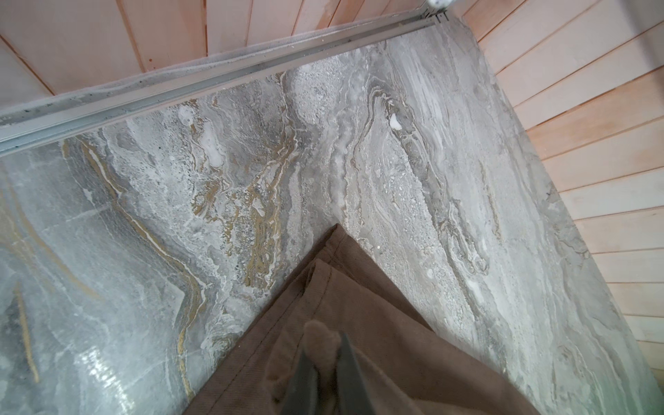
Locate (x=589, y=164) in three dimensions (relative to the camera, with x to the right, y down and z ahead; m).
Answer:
(0.478, -0.085, 0.420)

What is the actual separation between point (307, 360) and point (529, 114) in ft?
1.92

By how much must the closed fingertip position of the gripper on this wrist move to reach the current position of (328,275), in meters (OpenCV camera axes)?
(0.004, 0.002, 0.116)

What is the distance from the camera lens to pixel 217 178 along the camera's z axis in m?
0.20

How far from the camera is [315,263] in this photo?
211mm

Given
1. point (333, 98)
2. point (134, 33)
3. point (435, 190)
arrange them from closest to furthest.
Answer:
point (134, 33) < point (333, 98) < point (435, 190)

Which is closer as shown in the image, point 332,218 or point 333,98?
point 332,218

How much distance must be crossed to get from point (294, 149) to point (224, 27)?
14.3cm

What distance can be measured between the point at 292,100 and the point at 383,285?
7.84 inches

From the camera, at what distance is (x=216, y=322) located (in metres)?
0.18

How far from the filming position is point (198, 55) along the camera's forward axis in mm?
251

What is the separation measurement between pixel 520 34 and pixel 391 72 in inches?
11.34

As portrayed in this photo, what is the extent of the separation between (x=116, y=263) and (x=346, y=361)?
0.562 feet

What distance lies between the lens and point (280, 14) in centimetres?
27.2

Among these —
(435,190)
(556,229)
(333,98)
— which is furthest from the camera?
(556,229)

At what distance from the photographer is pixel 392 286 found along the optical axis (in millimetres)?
239

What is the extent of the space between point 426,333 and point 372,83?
280mm

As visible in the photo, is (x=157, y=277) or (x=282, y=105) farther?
(x=282, y=105)

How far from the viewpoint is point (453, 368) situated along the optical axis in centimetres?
23.6

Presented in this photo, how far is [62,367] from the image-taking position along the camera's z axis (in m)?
0.14

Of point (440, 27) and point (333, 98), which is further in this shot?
point (440, 27)

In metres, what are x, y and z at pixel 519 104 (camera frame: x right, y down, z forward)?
(0.375, -0.196, 0.447)

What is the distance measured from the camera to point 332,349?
0.08 m

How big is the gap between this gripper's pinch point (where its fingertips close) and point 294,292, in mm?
110

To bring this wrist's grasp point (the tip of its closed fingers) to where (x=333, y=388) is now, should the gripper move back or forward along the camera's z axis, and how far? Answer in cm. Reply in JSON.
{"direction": "back", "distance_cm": 2.2}

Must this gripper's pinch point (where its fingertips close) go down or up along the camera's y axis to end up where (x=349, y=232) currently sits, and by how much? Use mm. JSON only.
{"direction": "up", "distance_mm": 33}

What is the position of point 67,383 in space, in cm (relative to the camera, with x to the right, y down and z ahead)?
(-15.4, 9.5, 13.8)
